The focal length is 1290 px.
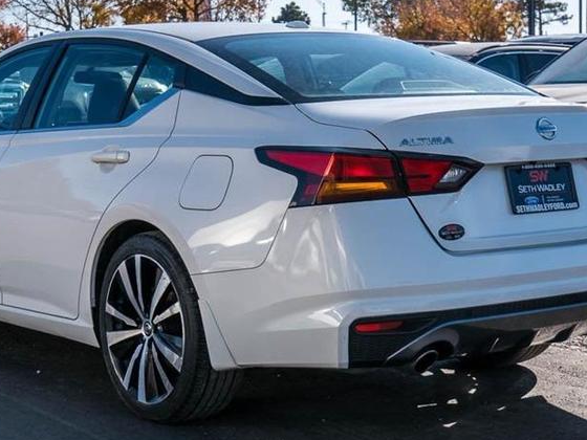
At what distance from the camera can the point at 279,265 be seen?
15.0 ft

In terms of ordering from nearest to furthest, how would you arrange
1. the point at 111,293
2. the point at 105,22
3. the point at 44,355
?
1. the point at 111,293
2. the point at 44,355
3. the point at 105,22

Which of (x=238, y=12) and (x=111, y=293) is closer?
(x=111, y=293)

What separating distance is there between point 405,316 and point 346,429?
33.1 inches

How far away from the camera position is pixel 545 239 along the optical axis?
4.79 m

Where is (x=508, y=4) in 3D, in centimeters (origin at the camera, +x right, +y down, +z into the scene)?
(1088, -1088, 6526)

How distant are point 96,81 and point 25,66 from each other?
0.70 meters

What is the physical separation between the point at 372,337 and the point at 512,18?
61.3 metres

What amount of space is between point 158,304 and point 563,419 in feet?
5.57

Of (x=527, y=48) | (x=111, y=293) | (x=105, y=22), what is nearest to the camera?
(x=111, y=293)

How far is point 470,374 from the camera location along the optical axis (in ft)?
19.7

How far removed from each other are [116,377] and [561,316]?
1.82 metres

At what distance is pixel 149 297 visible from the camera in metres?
5.14

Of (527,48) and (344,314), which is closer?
(344,314)

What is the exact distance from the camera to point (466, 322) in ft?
14.9

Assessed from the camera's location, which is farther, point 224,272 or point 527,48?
point 527,48

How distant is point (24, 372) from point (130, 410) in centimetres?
98

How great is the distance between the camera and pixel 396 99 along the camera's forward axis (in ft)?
16.5

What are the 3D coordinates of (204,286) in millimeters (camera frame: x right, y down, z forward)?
(-330, 248, 4803)

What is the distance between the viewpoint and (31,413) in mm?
5340

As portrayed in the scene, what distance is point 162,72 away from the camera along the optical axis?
543cm

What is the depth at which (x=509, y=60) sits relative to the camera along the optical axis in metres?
15.7

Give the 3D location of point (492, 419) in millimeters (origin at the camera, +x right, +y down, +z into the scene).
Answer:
(801, 805, 5268)
